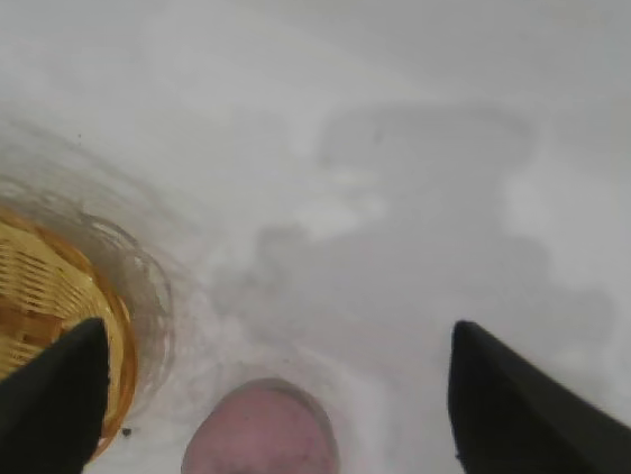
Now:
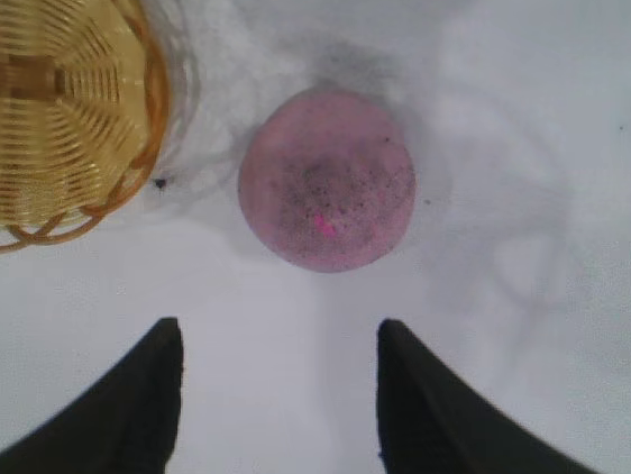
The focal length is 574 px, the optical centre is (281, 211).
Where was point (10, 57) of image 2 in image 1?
[29, 311]
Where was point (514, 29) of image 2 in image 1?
[434, 368]
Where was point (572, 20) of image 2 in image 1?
hidden
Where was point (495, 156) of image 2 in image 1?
[412, 472]
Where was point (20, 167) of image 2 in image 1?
hidden
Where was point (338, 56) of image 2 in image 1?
[288, 358]
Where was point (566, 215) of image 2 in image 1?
out of view
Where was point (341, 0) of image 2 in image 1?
[296, 315]
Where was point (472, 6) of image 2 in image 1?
[400, 342]
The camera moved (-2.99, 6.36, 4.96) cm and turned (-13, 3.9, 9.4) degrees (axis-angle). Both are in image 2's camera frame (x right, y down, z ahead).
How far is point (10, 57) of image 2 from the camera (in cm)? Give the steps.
In image 1: (29, 311)
Lens distortion: small
Corrected for the turn = (29, 311) rotated by (13, -3.9, -9.4) degrees = (-3, 225)
Parallax in y = 225 - 57 = 168 px
Pixels from centre = 225 - 211 = 14 px
Depth = (focal length * move down - pixels from centre * move ahead) / parallax = (574 * 6.36 - 14 * 4.96) / 168 = (3650.64 - 69.44) / 168 = 3581.2 / 168 = 21.3 cm
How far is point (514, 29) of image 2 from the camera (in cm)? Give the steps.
In image 1: (434, 368)
Lens distortion: small
Corrected for the turn = (434, 368) rotated by (13, -3.9, -9.4) degrees = (401, 211)
Parallax in y = 211 - 29 = 182 px
Pixels from centre = 211 - 211 = 0 px
Depth = (focal length * move down - pixels from centre * move ahead) / parallax = (574 * 6.36 - 0 * 4.96) / 182 = (3650.64 - 0) / 182 = 3650.64 / 182 = 20.1 cm
